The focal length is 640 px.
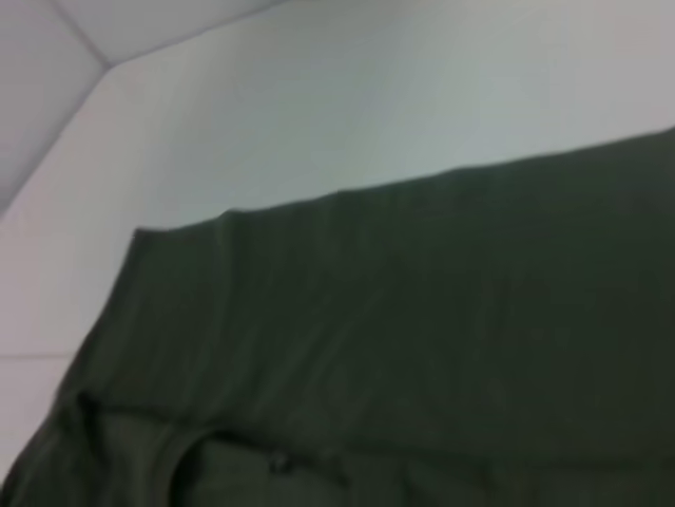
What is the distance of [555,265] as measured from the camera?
40.5cm

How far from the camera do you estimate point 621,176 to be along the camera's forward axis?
1.400 feet

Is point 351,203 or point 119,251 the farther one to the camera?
point 119,251

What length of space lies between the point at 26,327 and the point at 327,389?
1.369 ft

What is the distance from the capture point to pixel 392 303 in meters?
0.45

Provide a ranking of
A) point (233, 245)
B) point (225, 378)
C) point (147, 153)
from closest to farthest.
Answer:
point (225, 378) < point (233, 245) < point (147, 153)

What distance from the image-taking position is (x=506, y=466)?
33.6 cm

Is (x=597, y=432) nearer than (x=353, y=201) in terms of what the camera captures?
Yes

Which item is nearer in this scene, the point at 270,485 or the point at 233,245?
the point at 270,485

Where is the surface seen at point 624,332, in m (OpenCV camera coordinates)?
(0.154, 0.042, 0.354)

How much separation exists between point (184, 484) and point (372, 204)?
10.08 inches

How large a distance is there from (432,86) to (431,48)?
0.234 ft

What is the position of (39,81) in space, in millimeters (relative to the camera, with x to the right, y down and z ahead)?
(-474, -270, 1005)

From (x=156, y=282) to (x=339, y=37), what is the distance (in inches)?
14.86

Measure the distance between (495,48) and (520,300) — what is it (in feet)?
0.99

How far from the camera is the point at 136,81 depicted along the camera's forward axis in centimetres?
102.8

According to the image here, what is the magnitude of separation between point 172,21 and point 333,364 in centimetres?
77.7

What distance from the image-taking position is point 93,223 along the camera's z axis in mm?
774

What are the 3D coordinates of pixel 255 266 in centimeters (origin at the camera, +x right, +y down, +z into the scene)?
(-7.6, 1.0, 55.3)

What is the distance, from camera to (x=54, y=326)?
25.97 inches

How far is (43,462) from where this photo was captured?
0.51 meters

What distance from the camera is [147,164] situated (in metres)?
0.81

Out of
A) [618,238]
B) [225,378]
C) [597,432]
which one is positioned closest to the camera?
[597,432]
